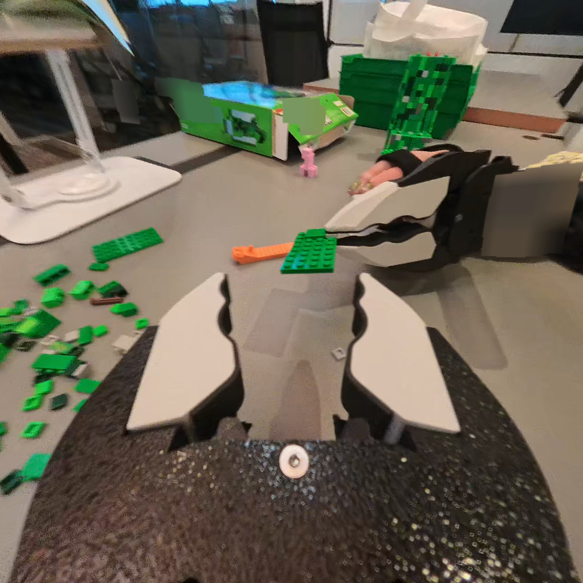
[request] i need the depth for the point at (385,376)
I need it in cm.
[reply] 7.2cm
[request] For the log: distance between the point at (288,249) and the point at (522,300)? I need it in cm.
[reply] 22.9cm
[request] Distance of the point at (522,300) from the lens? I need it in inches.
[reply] 9.1in
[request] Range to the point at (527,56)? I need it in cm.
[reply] 251.8cm
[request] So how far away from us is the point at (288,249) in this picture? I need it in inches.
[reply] 10.4in
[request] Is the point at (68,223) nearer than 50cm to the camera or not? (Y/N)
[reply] Y
